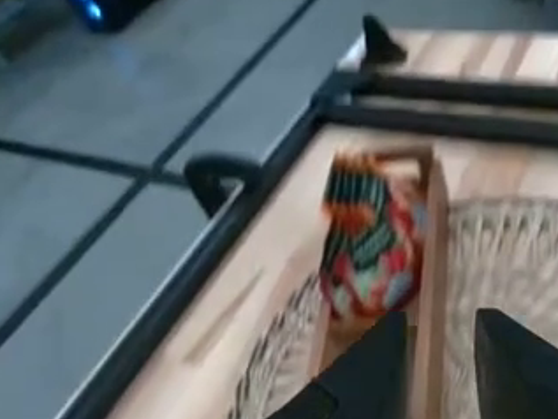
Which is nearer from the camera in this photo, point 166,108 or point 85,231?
point 85,231

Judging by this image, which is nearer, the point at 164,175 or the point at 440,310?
the point at 440,310

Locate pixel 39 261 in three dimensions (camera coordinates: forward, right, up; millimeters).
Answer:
(2149, -804, -183)

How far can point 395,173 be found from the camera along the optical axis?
1.519 feet

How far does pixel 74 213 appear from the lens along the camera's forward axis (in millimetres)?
2292

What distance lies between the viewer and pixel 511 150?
0.508 metres

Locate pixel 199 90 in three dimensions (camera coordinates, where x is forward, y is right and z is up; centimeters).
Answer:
(264.5, -32.8, 51.8)

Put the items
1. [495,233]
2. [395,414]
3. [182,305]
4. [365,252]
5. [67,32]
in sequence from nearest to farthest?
[395,414]
[365,252]
[495,233]
[182,305]
[67,32]

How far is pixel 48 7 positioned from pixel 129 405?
13.087 ft

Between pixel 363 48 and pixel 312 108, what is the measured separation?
119mm

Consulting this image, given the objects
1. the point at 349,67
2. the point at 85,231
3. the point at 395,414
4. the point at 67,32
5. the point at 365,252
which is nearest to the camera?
the point at 395,414

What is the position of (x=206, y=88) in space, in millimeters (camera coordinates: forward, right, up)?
(2634, -297, 525)

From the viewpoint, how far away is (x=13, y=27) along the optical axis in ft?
12.859

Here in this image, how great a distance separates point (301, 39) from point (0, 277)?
154.5cm

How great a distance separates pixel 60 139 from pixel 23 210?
43.6cm

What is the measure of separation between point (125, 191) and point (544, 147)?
1953 mm

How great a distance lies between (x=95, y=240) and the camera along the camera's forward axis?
6.965ft

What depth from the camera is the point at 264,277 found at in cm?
51.3

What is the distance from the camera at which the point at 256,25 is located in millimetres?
2929

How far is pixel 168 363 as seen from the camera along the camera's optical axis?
19.04 inches

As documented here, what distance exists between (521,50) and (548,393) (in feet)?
2.050

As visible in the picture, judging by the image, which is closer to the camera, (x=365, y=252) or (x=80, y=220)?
(x=365, y=252)

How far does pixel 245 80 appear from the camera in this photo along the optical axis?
101.31 inches
